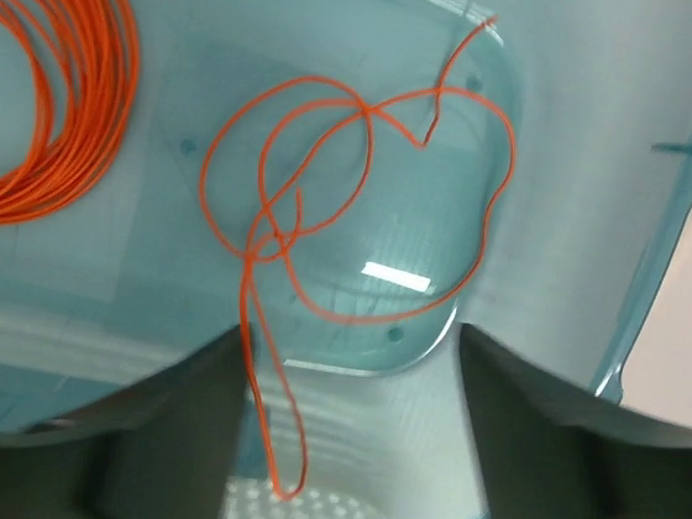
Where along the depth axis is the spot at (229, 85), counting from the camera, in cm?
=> 21.7 centimeters.
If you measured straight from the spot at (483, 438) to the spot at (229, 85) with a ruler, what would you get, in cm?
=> 17.8 centimeters.
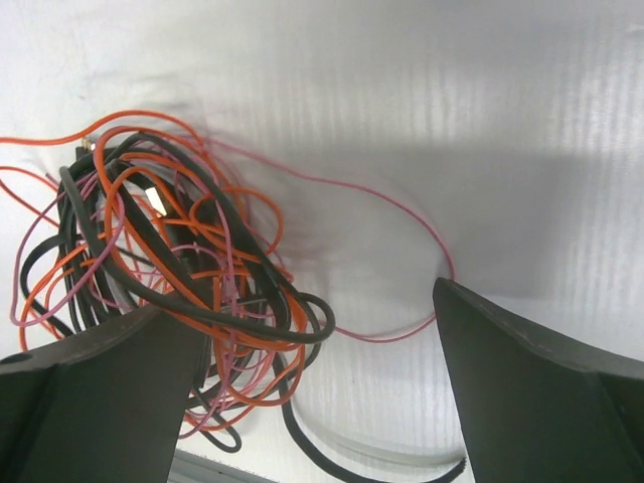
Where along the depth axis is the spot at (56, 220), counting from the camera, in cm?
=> 22.9 centimeters.
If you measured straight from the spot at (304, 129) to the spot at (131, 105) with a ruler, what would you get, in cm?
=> 8.9 centimeters.
